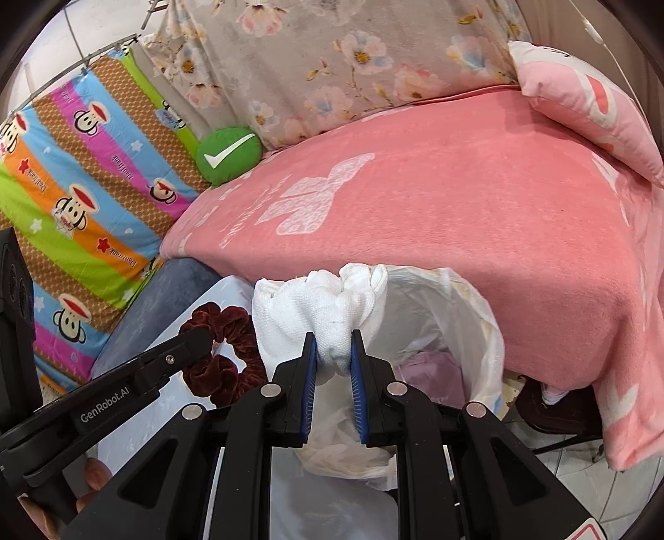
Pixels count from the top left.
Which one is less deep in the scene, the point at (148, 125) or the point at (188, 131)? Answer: The point at (148, 125).
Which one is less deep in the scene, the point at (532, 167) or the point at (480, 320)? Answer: The point at (480, 320).
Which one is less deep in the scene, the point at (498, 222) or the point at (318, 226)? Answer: The point at (498, 222).
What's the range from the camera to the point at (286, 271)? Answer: It's roughly 18.0 inches from the lens.
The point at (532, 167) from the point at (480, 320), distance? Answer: roughly 10.0 inches
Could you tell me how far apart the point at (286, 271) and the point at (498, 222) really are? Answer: That's roughly 13.7 inches.
